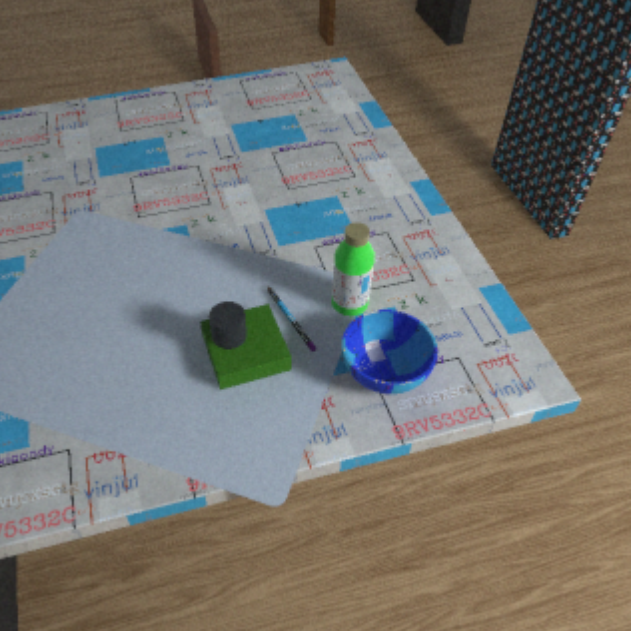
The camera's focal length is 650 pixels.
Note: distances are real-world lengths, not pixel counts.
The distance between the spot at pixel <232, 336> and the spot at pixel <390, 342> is 20 centimeters.
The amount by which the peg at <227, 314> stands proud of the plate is 4 centimeters.
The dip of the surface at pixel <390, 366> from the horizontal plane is 0 deg.
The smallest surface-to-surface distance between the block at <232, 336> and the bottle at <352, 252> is 9 centimeters.
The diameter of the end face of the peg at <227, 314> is 4 centimeters.
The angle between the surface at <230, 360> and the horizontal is 1 deg.
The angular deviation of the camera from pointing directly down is 40 deg.
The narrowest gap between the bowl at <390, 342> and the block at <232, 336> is 6 centimeters.
